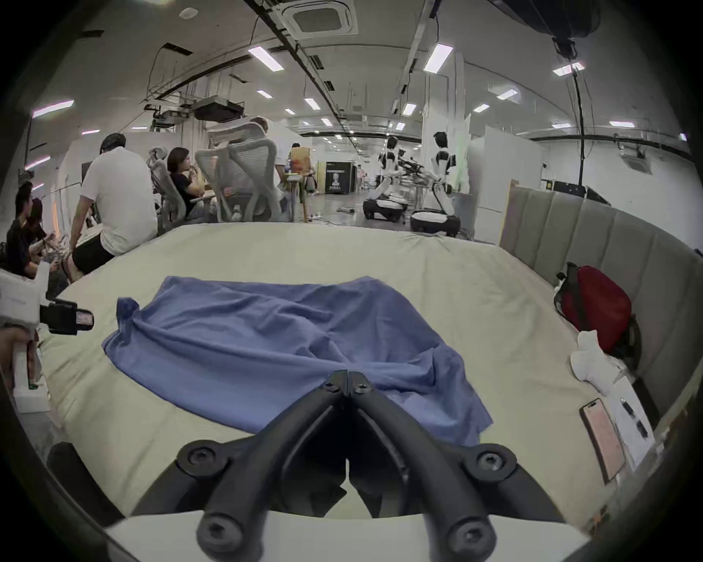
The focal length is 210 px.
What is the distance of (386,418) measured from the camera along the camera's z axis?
0.216ft

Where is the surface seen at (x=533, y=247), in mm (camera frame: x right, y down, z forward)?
(759, -140, 644)

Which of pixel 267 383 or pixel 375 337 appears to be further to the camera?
pixel 375 337

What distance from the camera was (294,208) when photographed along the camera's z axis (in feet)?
4.754

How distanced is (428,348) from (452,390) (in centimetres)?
7.9

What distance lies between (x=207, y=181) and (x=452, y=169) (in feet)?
9.569

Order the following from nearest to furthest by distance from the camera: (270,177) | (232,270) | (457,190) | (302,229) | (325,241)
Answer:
(232,270), (325,241), (302,229), (270,177), (457,190)

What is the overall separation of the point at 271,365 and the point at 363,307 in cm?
17.2

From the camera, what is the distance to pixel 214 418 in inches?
6.71

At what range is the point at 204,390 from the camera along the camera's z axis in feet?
0.650

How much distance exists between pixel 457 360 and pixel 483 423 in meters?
0.093

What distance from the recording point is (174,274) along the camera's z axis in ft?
1.562

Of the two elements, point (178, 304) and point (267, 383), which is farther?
point (178, 304)

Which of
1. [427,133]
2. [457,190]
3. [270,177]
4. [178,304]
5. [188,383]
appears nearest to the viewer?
[188,383]

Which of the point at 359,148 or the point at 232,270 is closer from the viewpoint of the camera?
the point at 232,270

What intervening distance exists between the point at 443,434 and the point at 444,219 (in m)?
2.811

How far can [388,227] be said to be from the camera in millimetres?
3144

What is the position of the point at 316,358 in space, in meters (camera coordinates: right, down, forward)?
(-0.044, 0.098, 0.253)

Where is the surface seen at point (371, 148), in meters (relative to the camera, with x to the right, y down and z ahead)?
(0.673, -4.496, 6.107)

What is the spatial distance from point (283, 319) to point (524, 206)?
41.15 inches

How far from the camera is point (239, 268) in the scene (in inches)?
20.86

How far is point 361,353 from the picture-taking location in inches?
11.15

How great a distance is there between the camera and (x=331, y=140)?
6.189 meters
